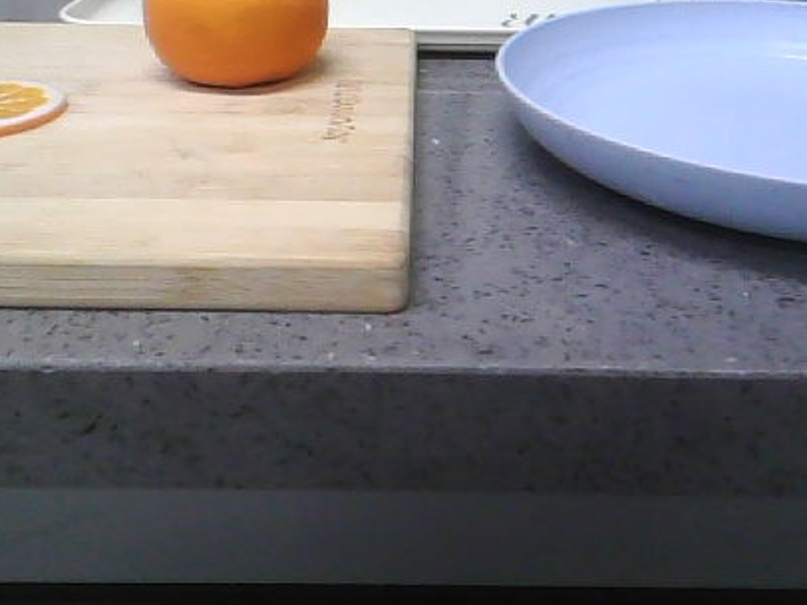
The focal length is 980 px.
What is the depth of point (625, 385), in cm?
24.4
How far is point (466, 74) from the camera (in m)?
0.486
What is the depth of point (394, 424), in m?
0.250
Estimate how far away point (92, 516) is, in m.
0.287
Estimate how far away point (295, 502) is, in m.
0.284
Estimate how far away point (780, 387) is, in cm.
24.4
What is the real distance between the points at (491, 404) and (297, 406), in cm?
4.9
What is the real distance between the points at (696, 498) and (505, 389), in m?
0.080
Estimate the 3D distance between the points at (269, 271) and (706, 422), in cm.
11.9
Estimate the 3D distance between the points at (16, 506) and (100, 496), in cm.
2.5
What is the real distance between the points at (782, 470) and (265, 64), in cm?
23.0
